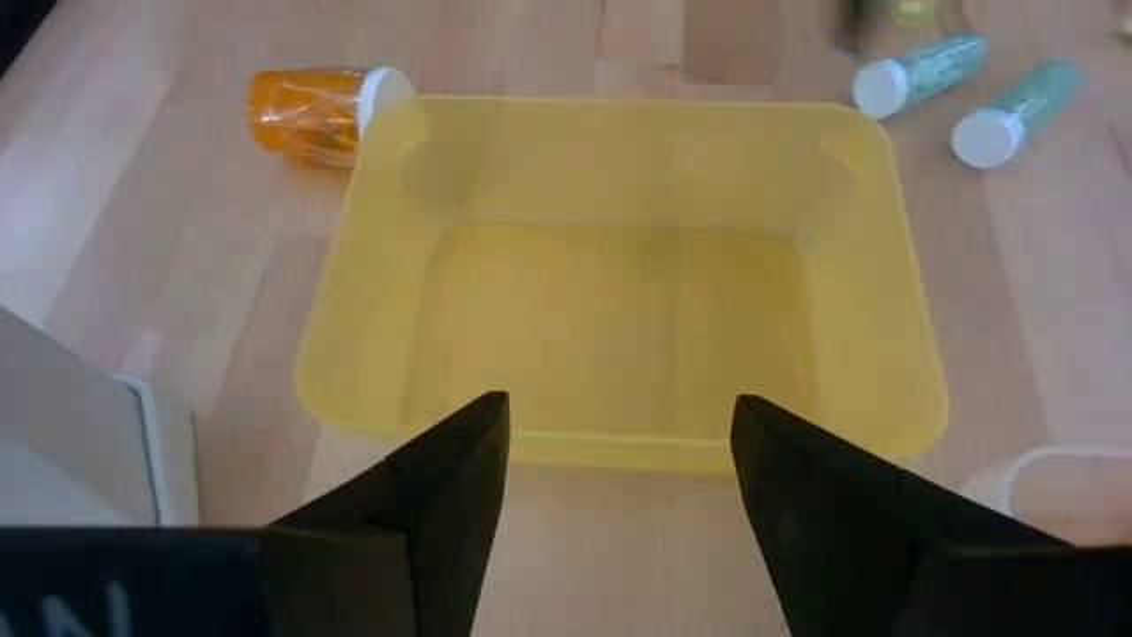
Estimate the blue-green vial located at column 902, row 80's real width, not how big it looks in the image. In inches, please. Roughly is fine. 1 inch
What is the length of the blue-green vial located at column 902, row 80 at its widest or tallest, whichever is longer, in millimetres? 72 millimetres
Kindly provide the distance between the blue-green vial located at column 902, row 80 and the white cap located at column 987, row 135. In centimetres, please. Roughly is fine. 5 centimetres
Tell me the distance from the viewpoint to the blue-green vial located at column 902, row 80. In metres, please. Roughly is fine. 0.27 metres
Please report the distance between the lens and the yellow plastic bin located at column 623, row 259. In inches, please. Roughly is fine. 10 inches
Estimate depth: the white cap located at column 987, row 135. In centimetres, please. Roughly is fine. 26 centimetres
